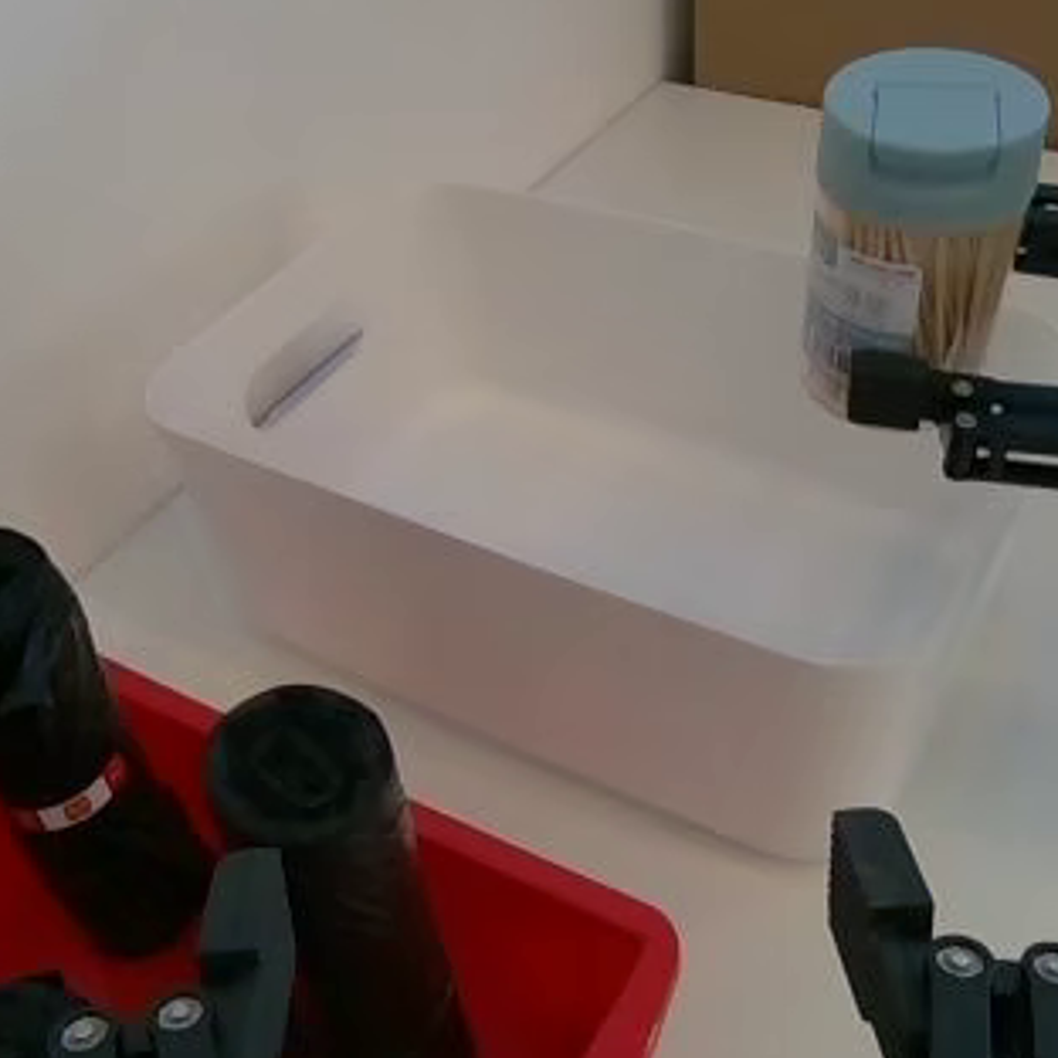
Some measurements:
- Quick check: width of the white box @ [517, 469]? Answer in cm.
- approx. 21.5 cm
